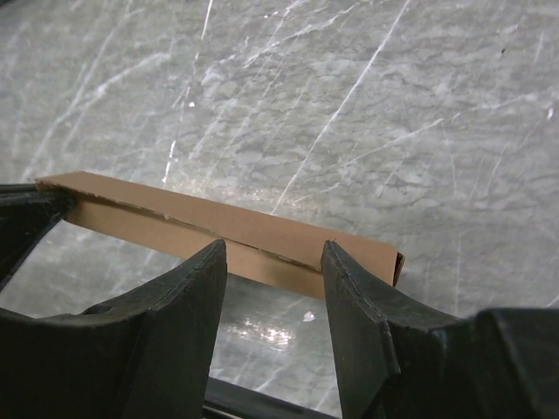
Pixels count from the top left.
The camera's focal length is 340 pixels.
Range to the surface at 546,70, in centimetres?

28.7 cm

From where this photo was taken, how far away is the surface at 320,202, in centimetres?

31.2 cm

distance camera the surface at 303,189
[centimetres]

31.8 cm

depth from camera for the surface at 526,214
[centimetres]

27.2 cm

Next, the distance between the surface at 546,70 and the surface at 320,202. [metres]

0.221 m

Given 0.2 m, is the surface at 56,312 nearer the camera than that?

Nope

